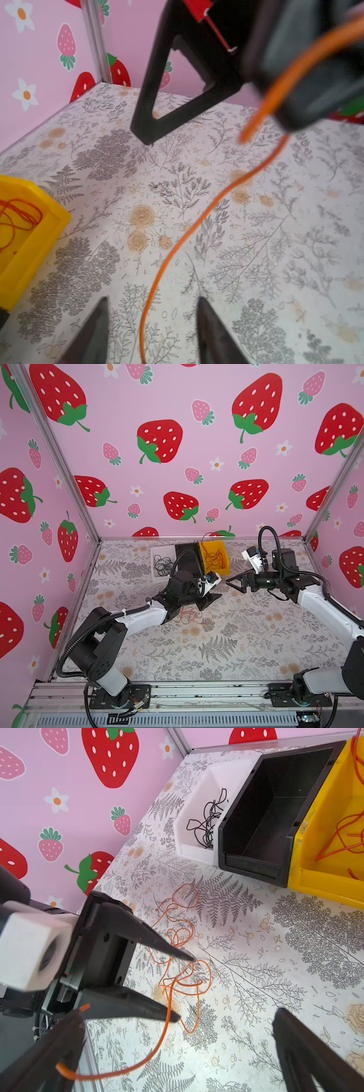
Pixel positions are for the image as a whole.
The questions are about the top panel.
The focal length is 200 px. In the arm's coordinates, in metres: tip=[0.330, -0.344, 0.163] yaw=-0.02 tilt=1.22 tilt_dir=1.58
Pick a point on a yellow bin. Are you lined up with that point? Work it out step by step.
Yellow bin: at (22, 186)
Where the gripper would land if it went straight down: (167, 355)
Gap right in the picture ≈ -0.168 m
Gap up in the picture ≈ 0.154 m
Picture right, in the arm's axes = (cos(yaw), sin(yaw)) = (cos(-0.02), sin(-0.02)) = (1.000, -0.020)
Picture up, in the arm's axes = (-sin(yaw), cos(yaw)) = (0.020, 1.000)
Move = gap right * picture right + gap up * picture up = -0.168 * (1.000, -0.020) + 0.154 * (0.020, 1.000) = (-0.165, 0.157) m
New position = tip + move = (0.330, -0.344) + (-0.165, 0.157) = (0.165, -0.187) m
Distance to move = sqrt((-0.165)^2 + 0.157^2) = 0.228 m
Lined up (within 0.02 m)? 0.228 >= 0.02, so no
